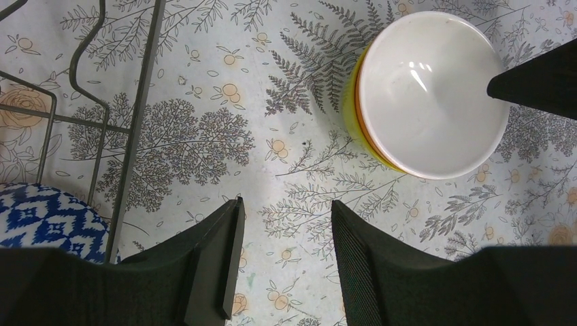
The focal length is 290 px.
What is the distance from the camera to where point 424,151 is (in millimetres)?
231

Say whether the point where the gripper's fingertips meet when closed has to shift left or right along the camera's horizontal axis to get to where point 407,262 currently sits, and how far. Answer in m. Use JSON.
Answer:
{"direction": "right", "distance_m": 0.030}

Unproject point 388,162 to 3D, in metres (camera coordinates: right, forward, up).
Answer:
(0.071, 0.210, 0.002)

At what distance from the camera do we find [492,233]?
0.312 meters

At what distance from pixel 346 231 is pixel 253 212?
14.8cm

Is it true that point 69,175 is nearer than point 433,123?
Yes

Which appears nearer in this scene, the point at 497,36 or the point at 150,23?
the point at 150,23

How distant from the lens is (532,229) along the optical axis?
32.7 centimetres

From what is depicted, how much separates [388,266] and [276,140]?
7.53 inches

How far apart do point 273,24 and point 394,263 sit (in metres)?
0.230

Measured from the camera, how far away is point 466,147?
221mm

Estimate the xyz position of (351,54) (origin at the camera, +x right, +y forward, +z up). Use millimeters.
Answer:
(55, 262, 100)

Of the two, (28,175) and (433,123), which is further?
(433,123)

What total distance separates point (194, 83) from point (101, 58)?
6.6 cm

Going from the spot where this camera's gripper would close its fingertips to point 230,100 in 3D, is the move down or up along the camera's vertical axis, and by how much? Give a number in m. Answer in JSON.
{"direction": "up", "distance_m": 0.072}

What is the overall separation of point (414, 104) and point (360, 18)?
9.2 cm

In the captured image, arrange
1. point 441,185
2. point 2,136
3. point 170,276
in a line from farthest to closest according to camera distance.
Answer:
point 441,185, point 2,136, point 170,276

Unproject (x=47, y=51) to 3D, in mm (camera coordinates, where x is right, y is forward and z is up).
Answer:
(-169, 202, 80)

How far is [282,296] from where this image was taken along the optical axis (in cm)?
25.3

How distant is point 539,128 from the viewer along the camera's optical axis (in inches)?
12.80

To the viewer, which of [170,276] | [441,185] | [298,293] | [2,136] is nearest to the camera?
[170,276]

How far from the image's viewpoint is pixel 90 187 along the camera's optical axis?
212 mm

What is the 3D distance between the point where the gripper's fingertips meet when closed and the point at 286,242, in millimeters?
113

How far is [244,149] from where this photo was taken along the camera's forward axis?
0.240 metres

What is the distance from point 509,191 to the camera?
31.7 centimetres

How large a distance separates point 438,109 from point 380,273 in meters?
0.216

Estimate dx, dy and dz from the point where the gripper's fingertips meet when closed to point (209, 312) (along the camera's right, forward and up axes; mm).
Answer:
(-22, -62, -25)
